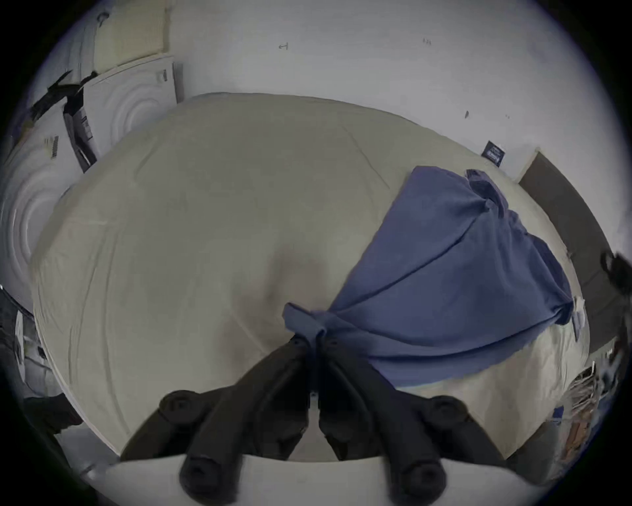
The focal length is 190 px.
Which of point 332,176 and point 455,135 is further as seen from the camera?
point 455,135

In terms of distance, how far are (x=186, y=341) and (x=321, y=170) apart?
0.832 ft

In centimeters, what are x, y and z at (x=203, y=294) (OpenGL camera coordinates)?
(-9.5, -3.4, -13.7)

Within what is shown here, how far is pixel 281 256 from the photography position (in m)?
0.165

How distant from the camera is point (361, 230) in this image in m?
0.193

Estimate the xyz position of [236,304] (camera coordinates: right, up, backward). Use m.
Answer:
(-0.064, -0.040, -0.137)

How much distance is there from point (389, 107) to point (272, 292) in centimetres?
100.3

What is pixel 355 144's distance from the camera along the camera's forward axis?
12.70 inches

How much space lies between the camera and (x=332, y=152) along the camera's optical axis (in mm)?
285

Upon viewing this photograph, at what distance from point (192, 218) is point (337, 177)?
0.623ft

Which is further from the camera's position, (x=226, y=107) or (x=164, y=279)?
(x=226, y=107)

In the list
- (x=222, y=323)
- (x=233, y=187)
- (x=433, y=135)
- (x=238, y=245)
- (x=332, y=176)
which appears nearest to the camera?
(x=222, y=323)

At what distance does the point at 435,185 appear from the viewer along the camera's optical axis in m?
0.224

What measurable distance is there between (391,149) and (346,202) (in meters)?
0.248

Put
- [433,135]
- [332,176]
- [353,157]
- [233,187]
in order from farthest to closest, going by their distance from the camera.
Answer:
[433,135]
[353,157]
[332,176]
[233,187]

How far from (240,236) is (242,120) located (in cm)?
36.6

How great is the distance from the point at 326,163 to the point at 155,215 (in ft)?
0.812

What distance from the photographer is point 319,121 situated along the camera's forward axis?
39.1cm

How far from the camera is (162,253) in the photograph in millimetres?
149

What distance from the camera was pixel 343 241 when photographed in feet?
0.597

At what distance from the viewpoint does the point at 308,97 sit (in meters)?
0.675

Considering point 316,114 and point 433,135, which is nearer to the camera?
point 316,114

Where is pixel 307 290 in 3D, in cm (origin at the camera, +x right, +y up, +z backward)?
(-0.8, -3.0, -15.1)
